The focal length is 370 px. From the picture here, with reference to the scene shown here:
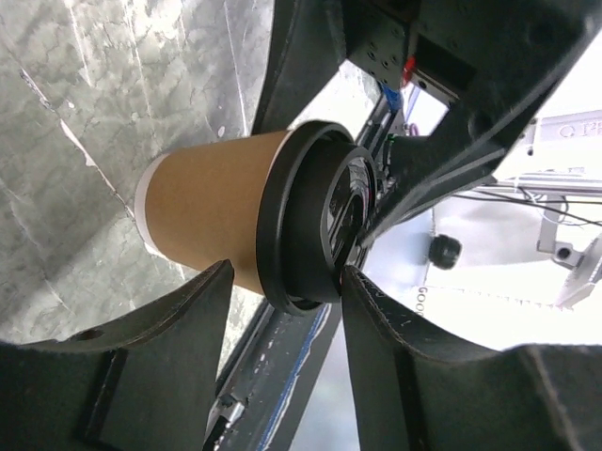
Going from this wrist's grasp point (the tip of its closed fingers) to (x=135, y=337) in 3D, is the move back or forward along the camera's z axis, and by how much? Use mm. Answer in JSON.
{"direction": "back", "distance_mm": 75}

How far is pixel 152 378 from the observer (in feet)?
0.238

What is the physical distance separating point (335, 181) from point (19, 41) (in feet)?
0.434

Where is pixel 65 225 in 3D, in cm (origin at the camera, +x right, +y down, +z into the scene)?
(-10.4, -0.1, 16.1)

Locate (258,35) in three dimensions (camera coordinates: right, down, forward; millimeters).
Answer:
(-30, -140, 265)

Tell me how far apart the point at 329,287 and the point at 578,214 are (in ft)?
2.721

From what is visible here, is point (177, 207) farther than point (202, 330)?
Yes

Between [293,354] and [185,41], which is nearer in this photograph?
[185,41]

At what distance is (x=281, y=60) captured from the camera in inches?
6.95

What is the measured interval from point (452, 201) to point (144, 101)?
0.983 metres

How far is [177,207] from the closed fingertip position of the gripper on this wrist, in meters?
0.060

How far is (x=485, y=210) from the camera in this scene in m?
1.005

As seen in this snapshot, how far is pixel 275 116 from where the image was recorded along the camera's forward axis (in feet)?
0.655

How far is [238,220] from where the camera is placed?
5.66 inches

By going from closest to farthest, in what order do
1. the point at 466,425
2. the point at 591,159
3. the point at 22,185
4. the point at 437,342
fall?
the point at 466,425, the point at 437,342, the point at 22,185, the point at 591,159

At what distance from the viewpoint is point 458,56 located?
5.94 inches

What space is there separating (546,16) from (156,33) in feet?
0.575

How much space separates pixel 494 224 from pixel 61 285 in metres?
1.065

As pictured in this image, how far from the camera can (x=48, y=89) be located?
150 mm

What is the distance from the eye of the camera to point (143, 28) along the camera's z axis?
0.185 metres

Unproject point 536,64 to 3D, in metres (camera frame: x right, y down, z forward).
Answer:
(0.071, -0.049, 0.110)

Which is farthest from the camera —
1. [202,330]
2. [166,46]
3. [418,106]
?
[418,106]

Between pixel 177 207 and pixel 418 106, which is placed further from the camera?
pixel 418 106

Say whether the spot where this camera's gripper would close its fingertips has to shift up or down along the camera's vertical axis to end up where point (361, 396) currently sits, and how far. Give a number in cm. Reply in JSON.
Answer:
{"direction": "down", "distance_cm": 2.8}

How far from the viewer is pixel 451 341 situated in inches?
2.94

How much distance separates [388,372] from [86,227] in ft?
0.510

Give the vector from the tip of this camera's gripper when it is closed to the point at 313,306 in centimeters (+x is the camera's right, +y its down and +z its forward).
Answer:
(1.2, 1.7, 1.3)
